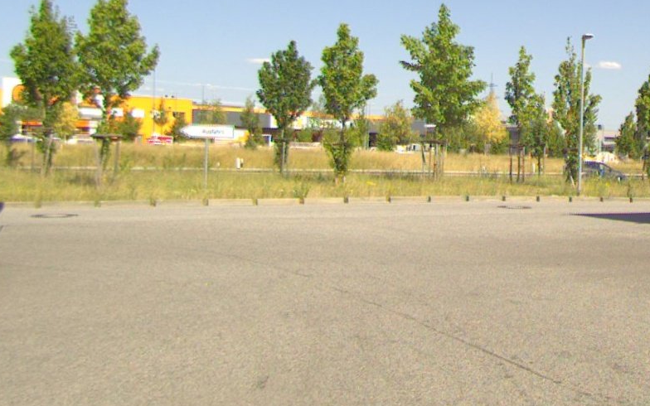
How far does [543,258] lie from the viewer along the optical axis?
9500 mm

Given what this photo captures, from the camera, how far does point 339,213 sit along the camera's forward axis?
15.7 metres

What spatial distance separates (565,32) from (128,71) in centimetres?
1548

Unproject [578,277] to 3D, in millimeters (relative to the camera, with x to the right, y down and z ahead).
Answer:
(2600, 757, 8186)

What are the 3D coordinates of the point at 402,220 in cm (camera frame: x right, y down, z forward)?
(137, 30, 1429)

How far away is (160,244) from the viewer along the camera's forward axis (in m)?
11.4

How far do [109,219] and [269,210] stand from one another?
3.02m

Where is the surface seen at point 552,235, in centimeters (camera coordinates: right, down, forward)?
(331, 48, 1163)

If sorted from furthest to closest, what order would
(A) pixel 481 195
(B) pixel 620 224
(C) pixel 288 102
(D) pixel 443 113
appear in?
(C) pixel 288 102 > (D) pixel 443 113 > (A) pixel 481 195 > (B) pixel 620 224

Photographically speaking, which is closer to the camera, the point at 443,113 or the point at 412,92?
the point at 443,113

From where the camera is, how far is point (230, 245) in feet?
37.4

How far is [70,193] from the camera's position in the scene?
2190 cm

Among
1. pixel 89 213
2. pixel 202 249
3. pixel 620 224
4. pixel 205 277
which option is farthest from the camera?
pixel 89 213

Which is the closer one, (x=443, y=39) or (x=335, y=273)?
(x=335, y=273)

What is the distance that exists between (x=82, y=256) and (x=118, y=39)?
14.8 metres

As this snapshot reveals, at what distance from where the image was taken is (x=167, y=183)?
23998mm

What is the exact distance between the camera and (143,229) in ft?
43.5

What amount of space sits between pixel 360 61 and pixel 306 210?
11984mm

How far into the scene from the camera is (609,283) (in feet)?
26.0

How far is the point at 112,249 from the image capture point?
10879mm

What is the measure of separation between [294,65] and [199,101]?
36.8 m

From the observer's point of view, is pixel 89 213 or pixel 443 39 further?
pixel 443 39

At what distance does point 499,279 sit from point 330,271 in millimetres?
1841
